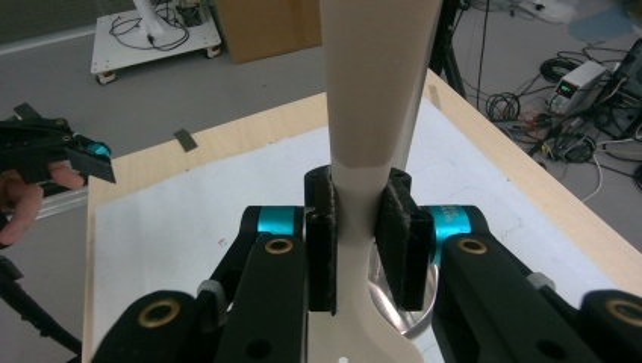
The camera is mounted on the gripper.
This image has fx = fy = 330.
Work out how far the spot at (29, 342) is from the camera's viewpoint. A rough figure will do.
about 0.97 m

What's the range from the camera to the spot at (471, 153)? A rough figure will do.
about 0.45 m

What's the camera's distance to the spot at (418, 177)? A rough figure will do.
about 0.43 m

Could you estimate how much farther the spot at (29, 86) is from the camera than the spot at (623, 186)? A rough figure will do.
about 0.57 m

Estimate depth: the spot at (264, 201). A rough figure will do.
about 0.42 m

In this picture, how far from the camera is the spot at (28, 306)? A rough figure will do.
about 0.38 m

